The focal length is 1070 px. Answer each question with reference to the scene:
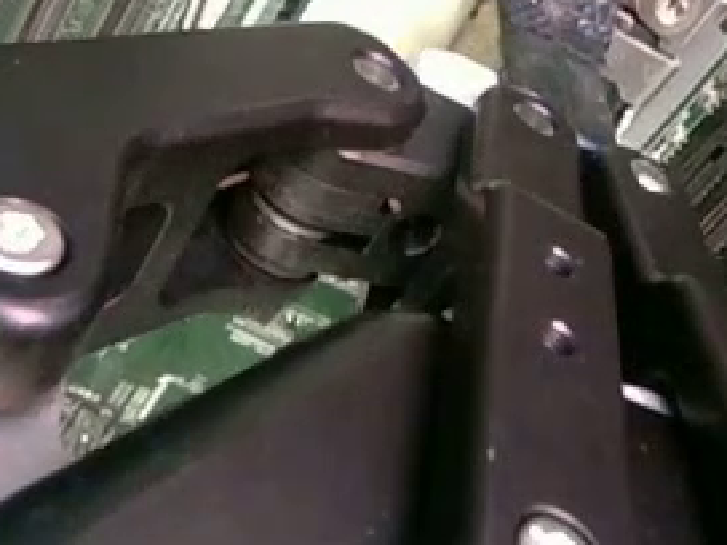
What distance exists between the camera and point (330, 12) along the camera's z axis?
153 mm

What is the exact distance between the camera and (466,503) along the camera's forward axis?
0.066 metres

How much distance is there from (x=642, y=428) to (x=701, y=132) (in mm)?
95

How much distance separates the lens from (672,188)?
126mm

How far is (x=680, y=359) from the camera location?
96 mm

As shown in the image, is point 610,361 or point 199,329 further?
point 199,329

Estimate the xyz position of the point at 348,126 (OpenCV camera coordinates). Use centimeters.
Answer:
(-0.1, -1.5, 10.5)

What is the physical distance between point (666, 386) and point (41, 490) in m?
0.056

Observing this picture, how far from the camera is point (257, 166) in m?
0.108

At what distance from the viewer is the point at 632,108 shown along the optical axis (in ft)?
0.545

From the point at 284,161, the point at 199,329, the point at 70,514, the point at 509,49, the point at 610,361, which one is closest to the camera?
the point at 70,514

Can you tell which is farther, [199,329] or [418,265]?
[199,329]

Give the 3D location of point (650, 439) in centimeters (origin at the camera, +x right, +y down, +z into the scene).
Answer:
(2.4, 1.4, 9.0)

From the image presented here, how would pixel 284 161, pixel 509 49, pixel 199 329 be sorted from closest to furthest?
pixel 284 161 < pixel 509 49 < pixel 199 329

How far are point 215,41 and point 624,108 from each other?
0.273 ft

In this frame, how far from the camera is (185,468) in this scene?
6.8cm

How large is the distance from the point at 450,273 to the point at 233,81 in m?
0.028

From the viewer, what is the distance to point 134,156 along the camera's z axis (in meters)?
0.086

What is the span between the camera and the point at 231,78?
0.099m

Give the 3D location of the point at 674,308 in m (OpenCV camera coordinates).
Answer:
(0.029, 0.003, 0.100)

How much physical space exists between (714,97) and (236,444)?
0.124m

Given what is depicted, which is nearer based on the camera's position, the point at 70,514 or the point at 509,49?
the point at 70,514
